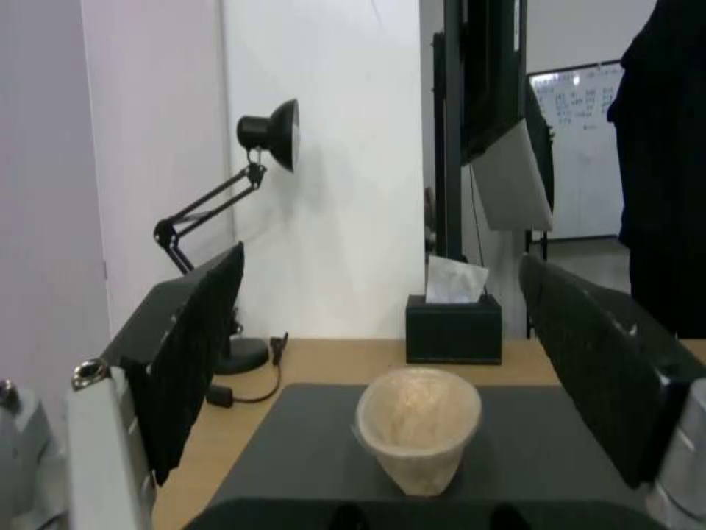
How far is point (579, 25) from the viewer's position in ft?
8.948

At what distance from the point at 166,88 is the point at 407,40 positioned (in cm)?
65.6

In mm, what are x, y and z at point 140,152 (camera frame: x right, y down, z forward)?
(-598, -243, 1016)

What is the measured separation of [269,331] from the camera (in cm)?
102.3

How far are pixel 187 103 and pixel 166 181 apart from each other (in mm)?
174

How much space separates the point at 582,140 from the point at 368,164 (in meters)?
2.457

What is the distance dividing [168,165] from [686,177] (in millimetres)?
1543

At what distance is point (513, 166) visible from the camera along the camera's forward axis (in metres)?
1.870

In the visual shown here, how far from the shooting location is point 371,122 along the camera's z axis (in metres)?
0.926

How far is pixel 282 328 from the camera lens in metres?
1.013

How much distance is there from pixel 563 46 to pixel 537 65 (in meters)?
0.208

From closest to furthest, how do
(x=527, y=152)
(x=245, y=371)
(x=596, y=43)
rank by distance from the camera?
(x=245, y=371) → (x=527, y=152) → (x=596, y=43)

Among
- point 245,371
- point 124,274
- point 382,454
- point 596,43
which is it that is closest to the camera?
point 382,454

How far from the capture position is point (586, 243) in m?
2.748

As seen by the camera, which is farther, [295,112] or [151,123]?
[151,123]

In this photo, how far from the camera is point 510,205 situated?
1.996m

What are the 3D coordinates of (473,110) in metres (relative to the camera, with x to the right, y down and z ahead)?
(0.317, -0.302, 0.925)

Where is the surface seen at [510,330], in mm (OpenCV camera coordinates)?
(1343, 403, 3015)

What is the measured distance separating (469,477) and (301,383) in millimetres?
368

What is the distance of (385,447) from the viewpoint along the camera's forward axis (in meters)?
0.384

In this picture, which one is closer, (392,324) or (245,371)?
(245,371)

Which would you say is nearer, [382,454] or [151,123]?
[382,454]

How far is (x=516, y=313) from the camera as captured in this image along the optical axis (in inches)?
118.85
